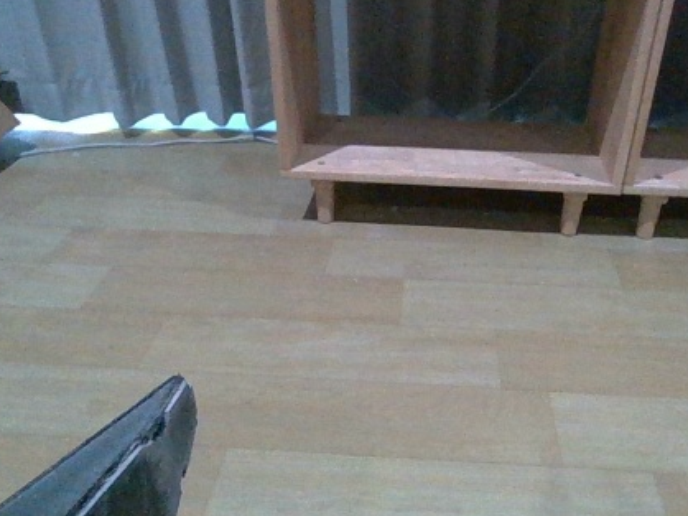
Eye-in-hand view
Is point 627,236 farther from the camera than point 30,68, or is it the other way around?
point 30,68
does point 346,477 sit further than 40 cm away from the lens
Yes or no?
yes
Check whether the distance from the camera to point 148,350 is below 200 cm. Yes or no?
yes
Compute the depth of point 361,276 in camera coordinates. Use cm. Leave out the unit.
110.0
